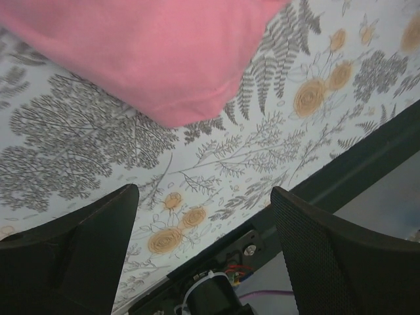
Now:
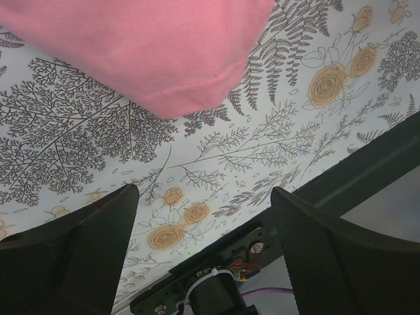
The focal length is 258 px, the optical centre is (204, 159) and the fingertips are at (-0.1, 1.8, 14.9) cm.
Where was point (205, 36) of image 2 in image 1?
[207, 56]
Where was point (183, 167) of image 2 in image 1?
[182, 173]
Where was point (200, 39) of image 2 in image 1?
[203, 59]
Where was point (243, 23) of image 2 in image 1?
[239, 45]
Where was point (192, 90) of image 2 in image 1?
[195, 102]
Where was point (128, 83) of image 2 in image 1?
[139, 96]
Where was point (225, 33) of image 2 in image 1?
[224, 54]
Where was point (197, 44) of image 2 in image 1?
[200, 63]
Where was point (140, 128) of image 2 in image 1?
[144, 137]
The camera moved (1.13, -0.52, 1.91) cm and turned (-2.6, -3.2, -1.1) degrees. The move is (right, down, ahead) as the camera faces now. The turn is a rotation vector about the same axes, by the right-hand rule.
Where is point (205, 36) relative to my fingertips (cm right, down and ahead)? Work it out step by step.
In image 1: (207, 56)
Lens distortion: small
Corrected for the turn = (207, 56) rotated by (2.6, 3.2, 1.1) degrees = (224, 42)
Parallax in x = 224 - 205 = 19 px
Pixels from centre = 224 - 204 = 20 px
Depth = (focal length * move right - pixels from centre * move ahead) / parallax = (258 * 1.13 - 20 * 1.91) / 19 = (291.54 - 38.2) / 19 = 253.34 / 19 = 13.3 cm
Right of the camera = (x - centre x) * depth / focal length = (205 - 204) * 13.3 / 258 = 0.1 cm
Down from the camera = (y - centre y) * depth / focal length = (36 - 159) * 13.3 / 258 = -6.3 cm
Offset = (right, down, depth) - fingertips = (0.1, -6.3, 13.3) - (-0.1, 1.8, 14.9) = (0.2, -8.1, -1.6) cm
Between the fingers? no
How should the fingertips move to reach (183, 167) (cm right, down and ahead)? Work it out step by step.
In image 1: (182, 173)
Lens distortion: small
Corrected for the turn = (182, 173) rotated by (2.6, 3.2, 1.1) degrees = (196, 161)
Parallax in x = 196 - 183 = 13 px
Pixels from centre = 196 - 204 = -8 px
Depth = (focal length * move right - pixels from centre * move ahead) / parallax = (258 * 1.13 - (-8) * 1.91) / 13 = (291.54 - (-15.28)) / 13 = 306.82 / 13 = 23.6 cm
Right of the camera = (x - centre x) * depth / focal length = (183 - 204) * 23.6 / 258 = -1.9 cm
Down from the camera = (y - centre y) * depth / focal length = (167 - 159) * 23.6 / 258 = 0.7 cm
Offset = (right, down, depth) - fingertips = (-1.9, 0.7, 23.6) - (-0.1, 1.8, 14.9) = (-1.8, -1.1, 8.7) cm
Between the fingers? no
